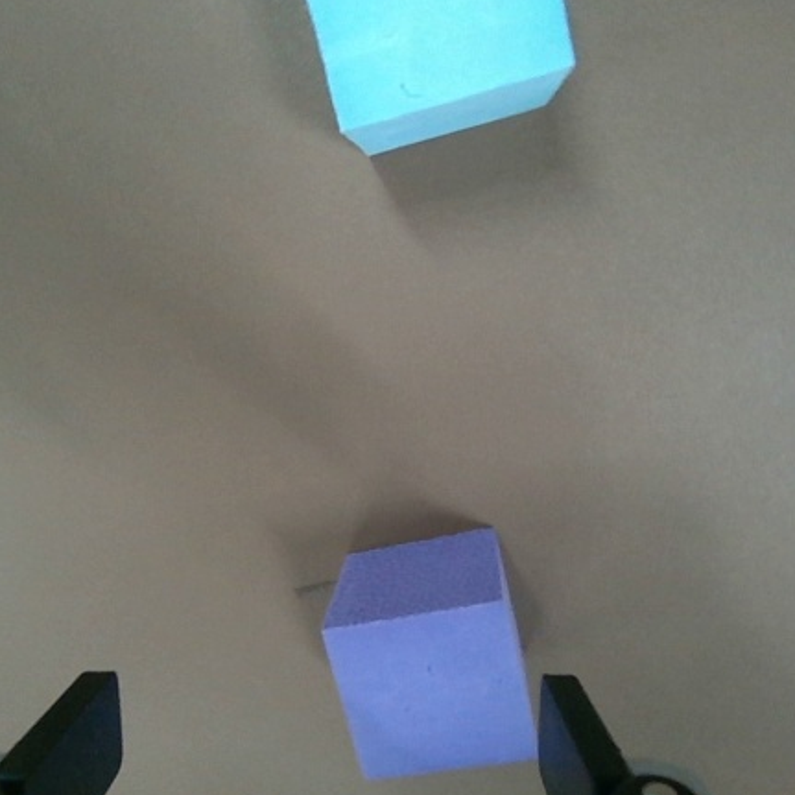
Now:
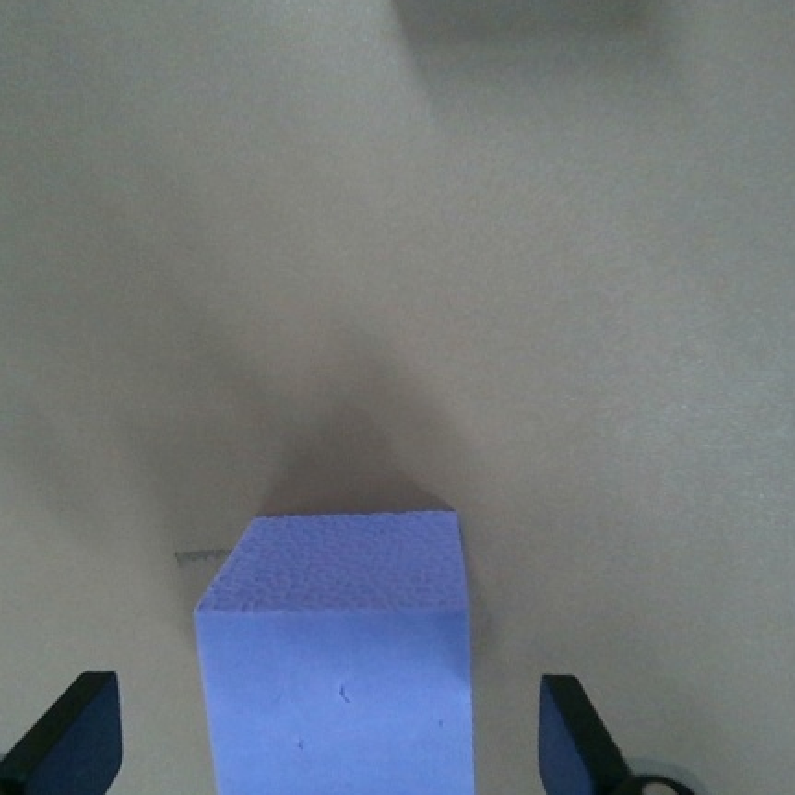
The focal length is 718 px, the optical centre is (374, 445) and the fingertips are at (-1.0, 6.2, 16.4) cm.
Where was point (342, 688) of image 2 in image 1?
[429, 667]
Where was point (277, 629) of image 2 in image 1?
[377, 634]
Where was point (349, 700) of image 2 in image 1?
[435, 674]
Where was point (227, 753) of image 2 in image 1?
[358, 723]
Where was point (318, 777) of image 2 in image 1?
[423, 730]
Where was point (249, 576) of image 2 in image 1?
[353, 600]
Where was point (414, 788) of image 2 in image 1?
[490, 728]
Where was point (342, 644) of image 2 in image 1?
[423, 638]
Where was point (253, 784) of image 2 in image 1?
[380, 741]
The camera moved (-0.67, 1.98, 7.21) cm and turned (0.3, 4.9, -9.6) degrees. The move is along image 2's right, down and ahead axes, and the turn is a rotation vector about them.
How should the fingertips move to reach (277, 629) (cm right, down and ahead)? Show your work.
Same point in image 1: (377, 634)
Lens distortion: small
Corrected for the turn = (377, 634) rotated by (-0.3, -4.9, 9.6) degrees = (284, 632)
Parallax in x = 284 - 277 = 7 px, too small to triangulate
Depth ~ 14.6 cm
Right of the camera = (x - centre x) * depth / focal length = (277 - 374) * 14.6 / 718 = -2.0 cm
Down from the camera = (y - centre y) * depth / focal length = (629 - 445) * 14.6 / 718 = 3.7 cm
From the fingertips = (right, down, depth) - fingertips = (-2.0, 3.7, 14.6) - (-1.0, 6.2, 16.4) = (-1.0, -2.5, -1.8) cm
Between the fingers? no
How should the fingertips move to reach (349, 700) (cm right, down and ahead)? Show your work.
Same point in image 1: (435, 674)
Lens distortion: small, but there's too little parallax to triangulate reliably
Depth ~ 14.9 cm
Right of the camera = (x - centre x) * depth / focal length = (349 - 374) * 14.9 / 718 = -0.5 cm
Down from the camera = (y - centre y) * depth / focal length = (700 - 445) * 14.9 / 718 = 5.3 cm
From the fingertips = (right, down, depth) - fingertips = (-0.5, 5.3, 14.9) - (-1.0, 6.2, 16.4) = (0.5, -0.9, -1.5) cm
Between the fingers? maybe
